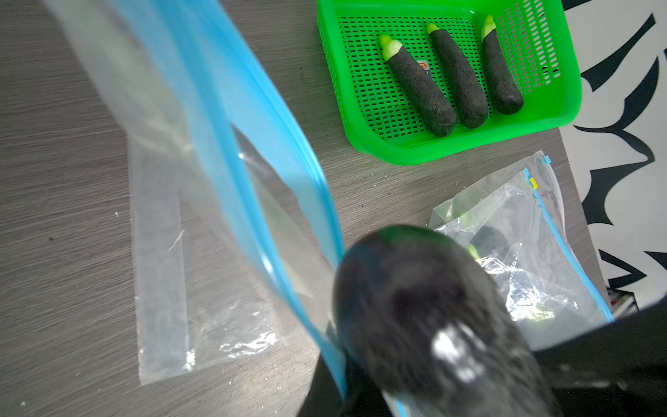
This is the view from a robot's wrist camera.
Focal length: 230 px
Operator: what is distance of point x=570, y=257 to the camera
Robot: Approx. 28.5 cm.
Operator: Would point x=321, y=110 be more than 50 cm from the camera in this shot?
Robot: No.
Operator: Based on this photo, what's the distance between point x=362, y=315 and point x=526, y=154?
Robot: Approx. 50.1 cm.
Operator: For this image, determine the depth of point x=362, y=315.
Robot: Approx. 6.2 cm.
